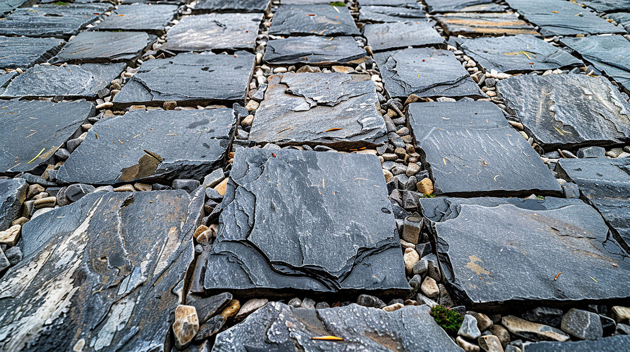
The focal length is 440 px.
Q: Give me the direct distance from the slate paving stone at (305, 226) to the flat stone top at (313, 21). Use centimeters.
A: 98.8
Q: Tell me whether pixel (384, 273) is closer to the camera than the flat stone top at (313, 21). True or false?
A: true
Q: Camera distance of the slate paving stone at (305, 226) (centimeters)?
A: 74.9
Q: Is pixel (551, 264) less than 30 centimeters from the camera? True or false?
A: false
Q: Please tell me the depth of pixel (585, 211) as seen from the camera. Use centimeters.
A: 77.9
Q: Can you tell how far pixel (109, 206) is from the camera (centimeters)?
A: 78.7
